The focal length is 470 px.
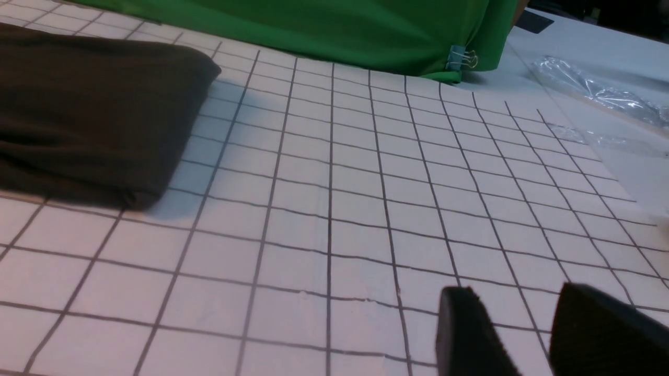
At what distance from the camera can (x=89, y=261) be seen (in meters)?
0.286

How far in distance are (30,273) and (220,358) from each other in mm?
123

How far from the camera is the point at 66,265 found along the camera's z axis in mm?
281

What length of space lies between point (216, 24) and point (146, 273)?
44.9 centimetres

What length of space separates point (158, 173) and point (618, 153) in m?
0.539

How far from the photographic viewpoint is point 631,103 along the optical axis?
742 mm

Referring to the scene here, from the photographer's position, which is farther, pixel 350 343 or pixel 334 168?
pixel 334 168

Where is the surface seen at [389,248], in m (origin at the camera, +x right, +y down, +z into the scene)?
(0.041, 0.041, 0.348)

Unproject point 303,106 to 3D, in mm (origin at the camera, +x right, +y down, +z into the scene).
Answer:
(-34, -97, 530)

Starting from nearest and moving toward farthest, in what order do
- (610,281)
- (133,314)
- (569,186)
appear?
1. (133,314)
2. (610,281)
3. (569,186)

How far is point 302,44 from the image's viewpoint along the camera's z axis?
646mm

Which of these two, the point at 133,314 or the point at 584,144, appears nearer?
the point at 133,314

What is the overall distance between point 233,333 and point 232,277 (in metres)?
0.041

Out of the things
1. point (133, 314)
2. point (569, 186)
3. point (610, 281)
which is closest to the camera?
point (133, 314)

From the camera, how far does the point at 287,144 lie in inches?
17.88

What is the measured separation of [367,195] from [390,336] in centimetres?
14.5

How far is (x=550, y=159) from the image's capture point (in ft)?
1.779

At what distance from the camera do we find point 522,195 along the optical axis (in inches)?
18.37

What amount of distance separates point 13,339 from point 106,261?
0.064 metres

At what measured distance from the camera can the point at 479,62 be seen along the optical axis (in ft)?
2.190

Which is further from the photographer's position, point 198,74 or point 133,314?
point 198,74

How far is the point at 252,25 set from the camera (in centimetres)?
63.7

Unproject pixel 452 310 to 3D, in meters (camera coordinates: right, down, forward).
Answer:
(0.026, 0.026, 0.104)
